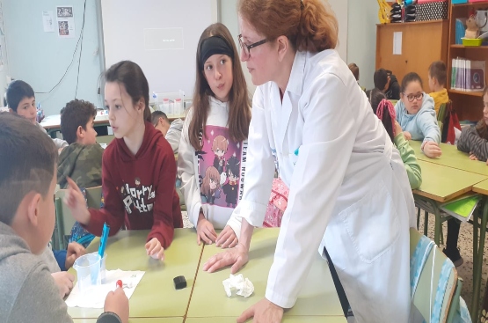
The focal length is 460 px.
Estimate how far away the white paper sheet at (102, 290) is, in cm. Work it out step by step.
Endpoints: (65, 301), (144, 273)
True size ≈ 25.2 cm
Size in the image = sqrt((144 - 65)^2 + (301 - 273)^2) = 84 px
Depth = focal length * true size / size in the image = 460 * 25.2 / 84 = 138.0 cm
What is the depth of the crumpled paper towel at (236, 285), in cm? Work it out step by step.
Endpoints: (223, 285), (253, 285)
True size ≈ 8.8 cm
Size in the image = 253 - 223 = 30 px
Depth = focal length * true size / size in the image = 460 * 8.8 / 30 = 134.9 cm
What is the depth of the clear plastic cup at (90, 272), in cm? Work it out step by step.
Endpoints: (88, 253), (87, 290)
True size ≈ 11.1 cm
Size in the image = sqrt((88 - 87)^2 + (290 - 253)^2) = 37 px
Depth = focal length * true size / size in the image = 460 * 11.1 / 37 = 138.0 cm
